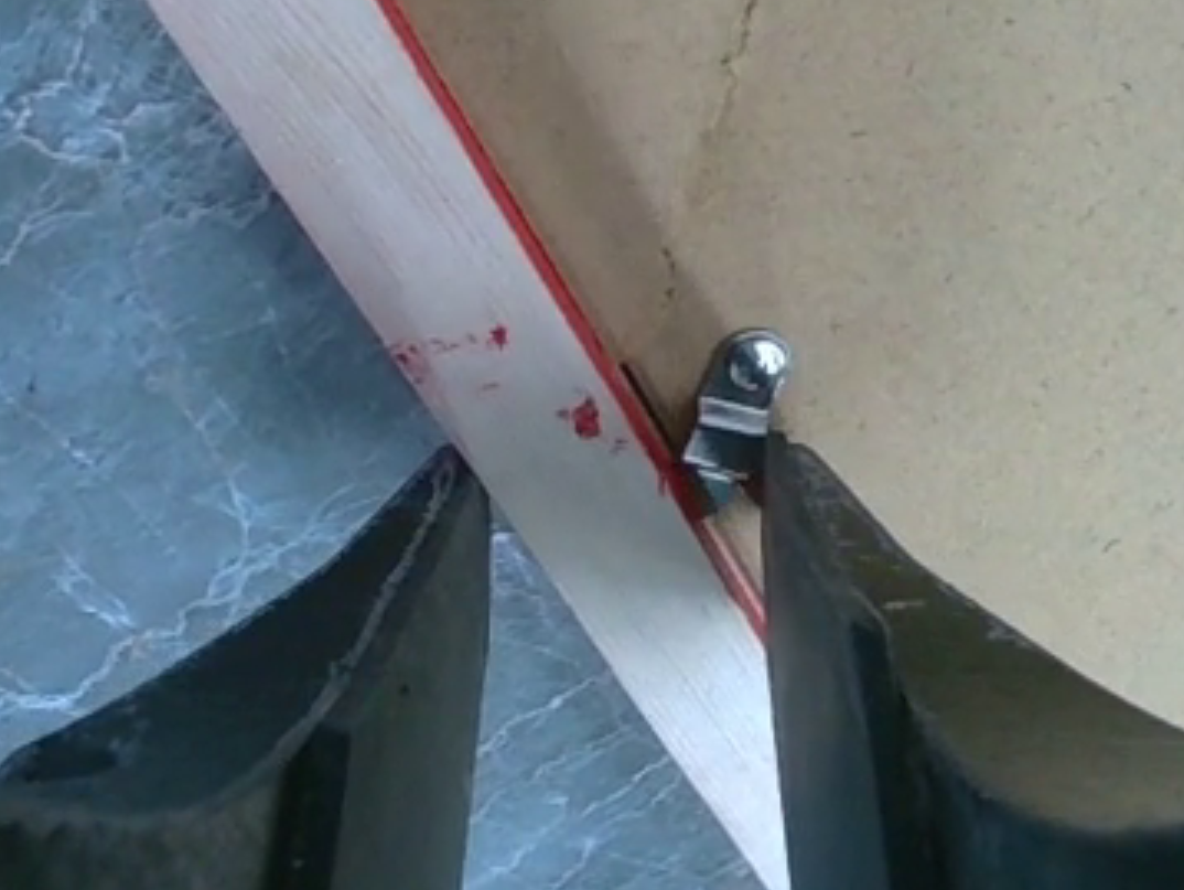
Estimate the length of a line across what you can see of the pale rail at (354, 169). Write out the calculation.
Real span ≈ 1.6 cm
Edges: (294, 210), (450, 104)
Apparent span = √((450 - 294)² + (210 - 104)²) = 189 px
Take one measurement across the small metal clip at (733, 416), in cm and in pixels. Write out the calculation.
Real span ≈ 1.9 cm
Edges: (708, 505), (759, 330)
Apparent span = √((759 - 708)² + (505 - 330)²) = 182 px
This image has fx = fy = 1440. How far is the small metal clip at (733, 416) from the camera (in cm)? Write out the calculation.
Distance = focal length × real span / apparent span = 1440 × 1.9 / 182 = 15.0 cm
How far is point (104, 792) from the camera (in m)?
0.066
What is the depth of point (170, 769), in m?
0.070
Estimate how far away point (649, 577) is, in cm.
14.7
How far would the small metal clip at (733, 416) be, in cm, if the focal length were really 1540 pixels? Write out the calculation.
Distance = focal length × real span / apparent span = 1540 × 1.9 / 182 = 16.1 cm
